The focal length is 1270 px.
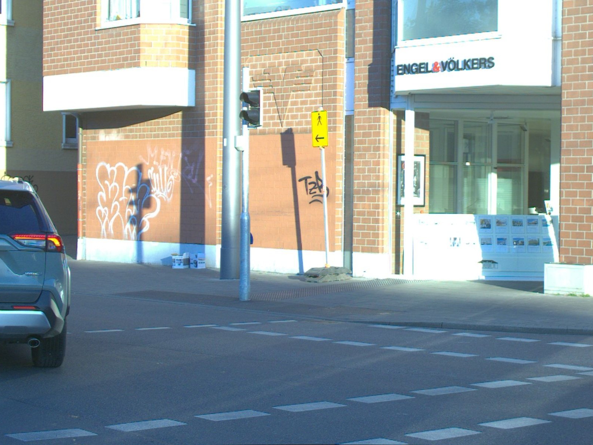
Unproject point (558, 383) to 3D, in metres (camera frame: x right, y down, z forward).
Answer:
(2.21, 1.35, 10.68)

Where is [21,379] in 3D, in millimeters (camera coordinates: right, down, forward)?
(-2252, 1273, 10440)

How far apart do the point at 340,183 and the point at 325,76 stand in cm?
199

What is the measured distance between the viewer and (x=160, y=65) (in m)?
25.5

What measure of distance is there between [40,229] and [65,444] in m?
2.76

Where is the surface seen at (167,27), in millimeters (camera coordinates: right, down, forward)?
(-2576, -3876, 25464)

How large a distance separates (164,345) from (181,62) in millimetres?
13190

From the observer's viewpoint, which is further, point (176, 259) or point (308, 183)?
point (176, 259)

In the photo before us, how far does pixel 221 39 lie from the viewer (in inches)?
1000

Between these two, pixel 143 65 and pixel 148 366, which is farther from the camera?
pixel 143 65

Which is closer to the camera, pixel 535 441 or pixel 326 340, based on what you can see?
pixel 535 441

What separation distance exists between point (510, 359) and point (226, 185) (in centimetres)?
1356

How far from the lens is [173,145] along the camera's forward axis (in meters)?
26.6

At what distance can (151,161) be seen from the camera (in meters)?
27.2

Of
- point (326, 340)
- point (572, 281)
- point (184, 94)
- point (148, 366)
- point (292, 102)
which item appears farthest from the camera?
point (184, 94)

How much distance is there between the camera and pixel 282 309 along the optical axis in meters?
18.0

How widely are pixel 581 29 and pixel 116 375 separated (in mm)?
11166

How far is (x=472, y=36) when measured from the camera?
20.2 m

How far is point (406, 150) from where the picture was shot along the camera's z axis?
73.2 ft

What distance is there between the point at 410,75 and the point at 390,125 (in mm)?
1385

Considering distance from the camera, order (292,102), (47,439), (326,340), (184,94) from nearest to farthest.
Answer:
(47,439)
(326,340)
(292,102)
(184,94)

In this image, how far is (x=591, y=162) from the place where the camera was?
19208 millimetres

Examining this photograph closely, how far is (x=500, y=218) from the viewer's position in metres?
22.3
